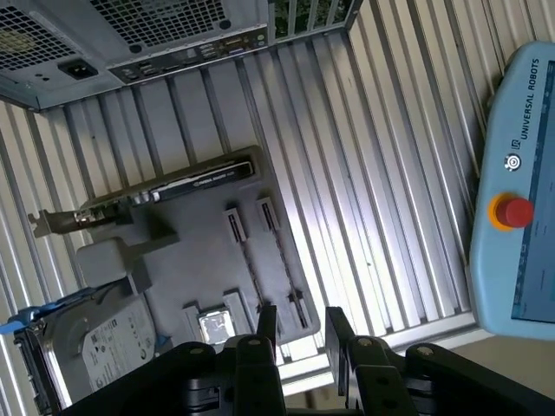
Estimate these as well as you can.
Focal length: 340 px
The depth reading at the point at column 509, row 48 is 37.3 centimeters.
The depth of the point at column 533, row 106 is 33.1 centimeters.
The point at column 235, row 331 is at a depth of 36.4 centimeters.
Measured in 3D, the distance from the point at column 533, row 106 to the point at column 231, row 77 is 30.6 centimeters.
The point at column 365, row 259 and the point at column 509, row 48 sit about 28.1 centimeters from each other.
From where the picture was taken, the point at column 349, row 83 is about 37.3 centimeters away.
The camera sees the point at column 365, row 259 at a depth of 37.9 centimeters.
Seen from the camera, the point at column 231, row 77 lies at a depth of 37.1 centimeters.
